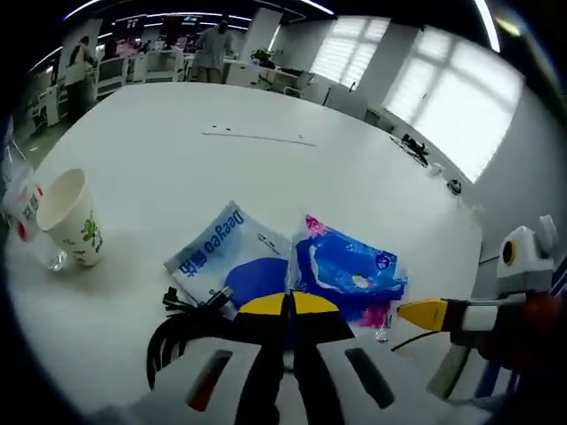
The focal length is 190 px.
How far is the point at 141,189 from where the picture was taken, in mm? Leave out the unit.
204

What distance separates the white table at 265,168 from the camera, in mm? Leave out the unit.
324

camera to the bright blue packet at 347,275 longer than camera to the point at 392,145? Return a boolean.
False

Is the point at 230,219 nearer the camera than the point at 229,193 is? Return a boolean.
True

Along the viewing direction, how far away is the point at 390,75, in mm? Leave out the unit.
1971

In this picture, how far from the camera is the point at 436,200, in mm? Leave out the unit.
615

